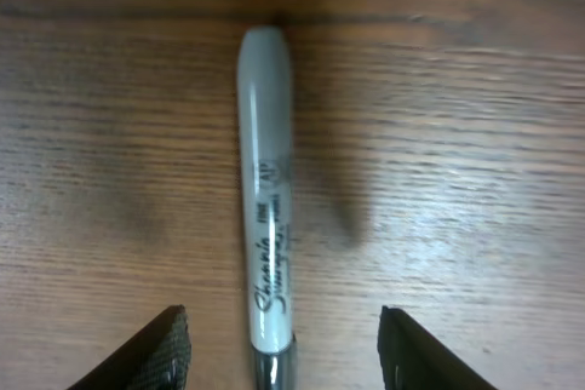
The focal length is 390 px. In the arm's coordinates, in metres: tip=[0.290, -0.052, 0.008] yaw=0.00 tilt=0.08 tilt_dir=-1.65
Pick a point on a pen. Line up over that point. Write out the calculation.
Pen: pixel (263, 57)
Going straight down, the gripper lands at: (285, 302)
Gap right in the image: about -0.005 m
Gap up in the image: about 0.061 m
Image right, in the arm's axes = (cos(yaw), sin(yaw)) = (cos(0.00), sin(0.00)) = (1.000, 0.000)
Image up, in the arm's axes = (-sin(yaw), cos(yaw)) = (0.000, 1.000)
Move = gap right * image right + gap up * image up = -0.005 * (1.000, 0.000) + 0.061 * (0.000, 1.000) = (-0.005, 0.061) m
New position = tip + move = (0.290, -0.052) + (-0.005, 0.061) = (0.285, 0.009) m
Length of the move = sqrt((-0.005)^2 + 0.061^2) = 0.061 m
Already lined up (within 0.02 m)? 0.061 >= 0.02, so no
